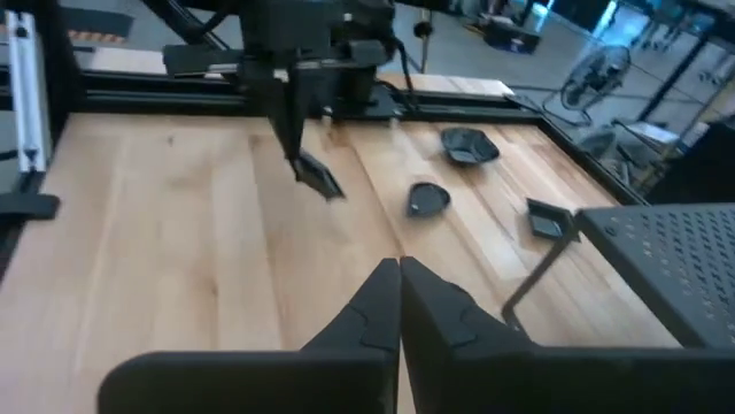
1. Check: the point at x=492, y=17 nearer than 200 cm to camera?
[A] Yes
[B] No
B
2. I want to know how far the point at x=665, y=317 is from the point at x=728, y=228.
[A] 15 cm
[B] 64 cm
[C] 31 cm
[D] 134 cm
A
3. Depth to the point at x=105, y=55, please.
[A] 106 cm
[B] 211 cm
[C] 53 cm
C
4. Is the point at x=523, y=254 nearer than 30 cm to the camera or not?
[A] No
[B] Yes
A
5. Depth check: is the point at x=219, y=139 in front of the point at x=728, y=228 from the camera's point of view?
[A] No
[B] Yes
A
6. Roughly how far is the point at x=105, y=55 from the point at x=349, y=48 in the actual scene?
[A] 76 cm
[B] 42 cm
B
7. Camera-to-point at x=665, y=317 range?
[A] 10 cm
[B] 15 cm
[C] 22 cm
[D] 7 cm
C
